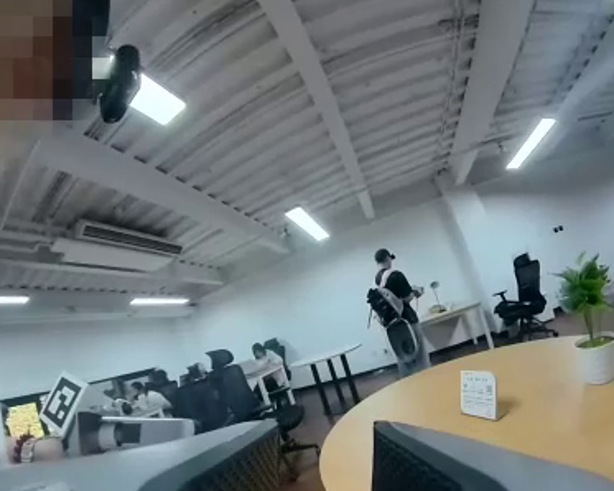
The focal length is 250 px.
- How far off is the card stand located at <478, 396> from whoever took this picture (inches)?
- 17.9 in
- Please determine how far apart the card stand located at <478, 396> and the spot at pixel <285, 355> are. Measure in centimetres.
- 475.5 cm
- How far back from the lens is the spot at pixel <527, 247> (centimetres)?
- 354.1 cm
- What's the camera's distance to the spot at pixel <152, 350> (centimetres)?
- 505.9 cm
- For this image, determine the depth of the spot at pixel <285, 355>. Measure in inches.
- 186.6 in
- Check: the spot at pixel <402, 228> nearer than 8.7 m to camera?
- Yes
